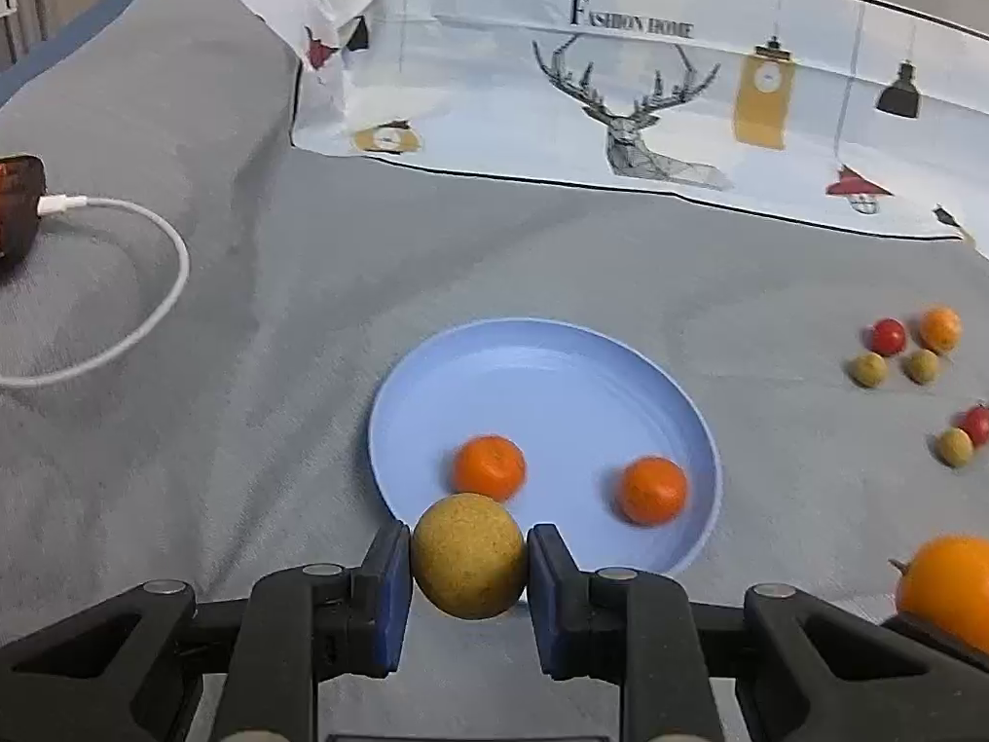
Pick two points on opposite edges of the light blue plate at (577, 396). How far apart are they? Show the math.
Physical size ~ 20.0 cm
Edges: (375, 395), (721, 483)
Apparent size = sqrt((721 - 375)**2 + (483 - 395)**2) = 357 px
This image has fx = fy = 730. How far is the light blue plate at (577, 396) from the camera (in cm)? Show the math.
Distance = focal length * physical size / apparent size = 730 * 20.0 / 357 = 40.9 cm
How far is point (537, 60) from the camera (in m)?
0.683
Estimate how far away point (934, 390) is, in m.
0.493
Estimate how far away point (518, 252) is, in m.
0.539
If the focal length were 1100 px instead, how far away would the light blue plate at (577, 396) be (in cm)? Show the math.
Distance = focal length * physical size / apparent size = 1100 * 20.0 / 357 = 61.6 cm
